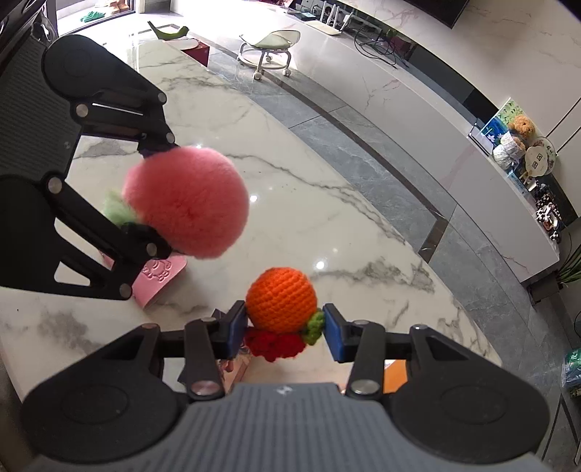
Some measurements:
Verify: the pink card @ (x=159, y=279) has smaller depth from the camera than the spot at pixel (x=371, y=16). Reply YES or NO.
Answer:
YES
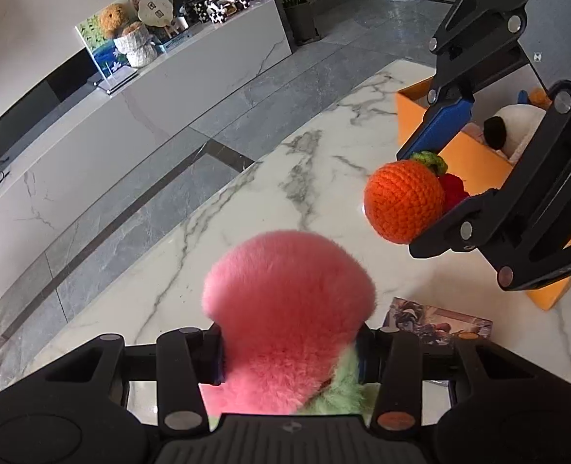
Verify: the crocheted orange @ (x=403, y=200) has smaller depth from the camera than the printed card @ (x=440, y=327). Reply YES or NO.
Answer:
YES
